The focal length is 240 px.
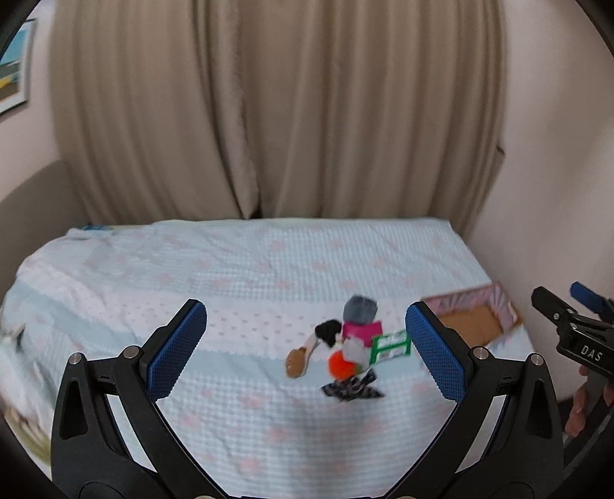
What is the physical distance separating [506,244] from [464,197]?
1.087 ft

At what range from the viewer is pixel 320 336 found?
0.57 meters

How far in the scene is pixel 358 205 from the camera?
1035 millimetres

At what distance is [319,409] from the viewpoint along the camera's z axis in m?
0.43

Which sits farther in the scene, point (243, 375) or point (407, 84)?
point (407, 84)

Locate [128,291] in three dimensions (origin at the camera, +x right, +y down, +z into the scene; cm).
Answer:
(-64.7, 19.5, 66.3)

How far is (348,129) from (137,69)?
0.83m

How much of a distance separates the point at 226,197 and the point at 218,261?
0.901 ft

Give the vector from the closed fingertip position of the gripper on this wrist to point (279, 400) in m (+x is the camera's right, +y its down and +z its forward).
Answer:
(-0.063, 0.342, 0.319)

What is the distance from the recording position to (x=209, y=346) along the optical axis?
558mm

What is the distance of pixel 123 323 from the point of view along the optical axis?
0.56 metres

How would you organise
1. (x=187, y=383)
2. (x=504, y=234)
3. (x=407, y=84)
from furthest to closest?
(x=504, y=234), (x=407, y=84), (x=187, y=383)

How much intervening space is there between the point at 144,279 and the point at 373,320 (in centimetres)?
79.7

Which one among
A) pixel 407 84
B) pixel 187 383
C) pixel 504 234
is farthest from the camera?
pixel 504 234

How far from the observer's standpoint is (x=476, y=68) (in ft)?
1.88

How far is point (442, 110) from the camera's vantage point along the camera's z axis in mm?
718

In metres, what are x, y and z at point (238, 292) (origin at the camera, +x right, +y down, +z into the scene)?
(-0.214, 0.174, 0.711)

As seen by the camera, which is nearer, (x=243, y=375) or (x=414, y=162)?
(x=243, y=375)

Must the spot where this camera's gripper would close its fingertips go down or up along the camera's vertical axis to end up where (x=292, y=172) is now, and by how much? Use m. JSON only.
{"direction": "up", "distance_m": 0.274}

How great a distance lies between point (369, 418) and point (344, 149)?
85.9 centimetres

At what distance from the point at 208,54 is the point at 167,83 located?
0.18 meters

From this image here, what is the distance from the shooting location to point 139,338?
1.761ft

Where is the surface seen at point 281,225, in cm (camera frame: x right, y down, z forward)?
(-9.8, -4.5, 92.4)

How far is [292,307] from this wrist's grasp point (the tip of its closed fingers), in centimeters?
57.1

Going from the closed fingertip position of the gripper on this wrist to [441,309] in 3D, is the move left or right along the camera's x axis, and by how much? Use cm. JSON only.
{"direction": "right", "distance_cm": 37.9}

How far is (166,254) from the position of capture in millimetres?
830

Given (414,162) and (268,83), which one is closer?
(268,83)
